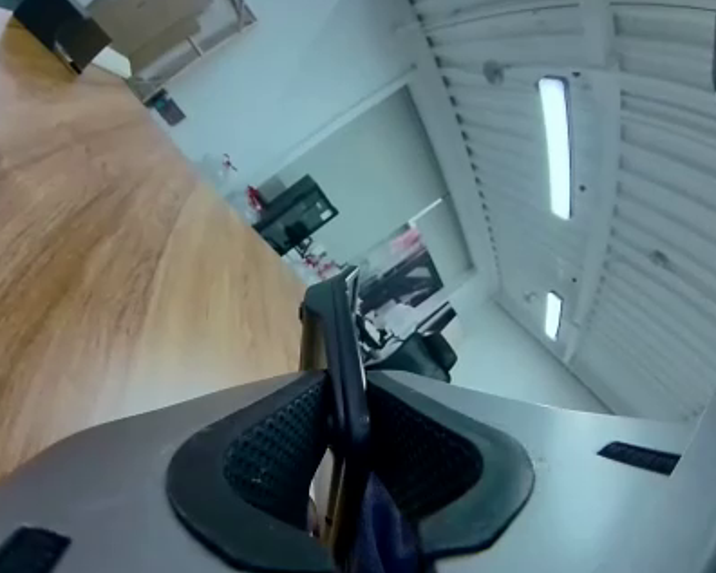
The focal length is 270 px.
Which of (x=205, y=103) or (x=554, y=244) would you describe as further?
(x=554, y=244)

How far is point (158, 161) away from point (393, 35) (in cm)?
288.9

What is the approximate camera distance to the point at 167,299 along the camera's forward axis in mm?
275

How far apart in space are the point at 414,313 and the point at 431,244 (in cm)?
122.4

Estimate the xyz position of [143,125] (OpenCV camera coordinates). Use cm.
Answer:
(-45.6, -32.6, 41.6)

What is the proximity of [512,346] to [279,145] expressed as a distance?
4690 mm

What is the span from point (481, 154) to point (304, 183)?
2182 mm

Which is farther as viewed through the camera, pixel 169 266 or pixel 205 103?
pixel 205 103

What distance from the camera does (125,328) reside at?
0.201 metres

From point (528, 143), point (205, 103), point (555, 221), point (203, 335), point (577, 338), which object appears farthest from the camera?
point (577, 338)

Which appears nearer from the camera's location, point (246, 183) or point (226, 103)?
point (226, 103)

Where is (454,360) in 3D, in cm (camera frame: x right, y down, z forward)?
(77.7, 61.0, 218.4)

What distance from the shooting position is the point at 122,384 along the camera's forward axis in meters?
0.171

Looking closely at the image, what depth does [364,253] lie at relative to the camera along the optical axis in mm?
3698

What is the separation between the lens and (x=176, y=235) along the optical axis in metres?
0.360

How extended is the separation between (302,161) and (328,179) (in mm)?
367

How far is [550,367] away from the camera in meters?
4.054

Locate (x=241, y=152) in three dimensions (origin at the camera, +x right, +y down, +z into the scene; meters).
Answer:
(-1.099, -1.238, 2.226)

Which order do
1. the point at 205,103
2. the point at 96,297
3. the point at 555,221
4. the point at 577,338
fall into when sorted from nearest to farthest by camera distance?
the point at 96,297 → the point at 205,103 → the point at 555,221 → the point at 577,338

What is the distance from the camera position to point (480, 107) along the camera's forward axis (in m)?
2.336

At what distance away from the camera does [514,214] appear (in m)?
3.169

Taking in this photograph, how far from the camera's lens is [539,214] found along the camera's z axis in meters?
2.716

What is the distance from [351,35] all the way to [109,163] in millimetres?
2765
